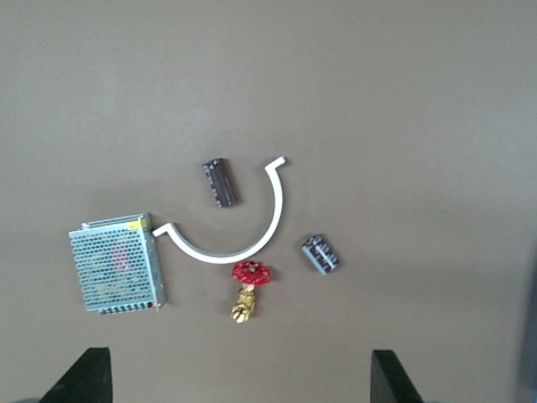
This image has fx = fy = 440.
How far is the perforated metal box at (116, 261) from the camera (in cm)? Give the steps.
True size: about 12.5 cm
Opposite edges: (108, 219), (126, 311)
Size in the image = sqrt((126 - 108)^2 + (311 - 219)^2) = 94 px
Depth = focal length * true size / size in the image = 440 * 12.5 / 94 = 58.5 cm
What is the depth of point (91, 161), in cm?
60.2
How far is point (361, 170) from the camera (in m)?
0.579
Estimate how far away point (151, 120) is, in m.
0.590
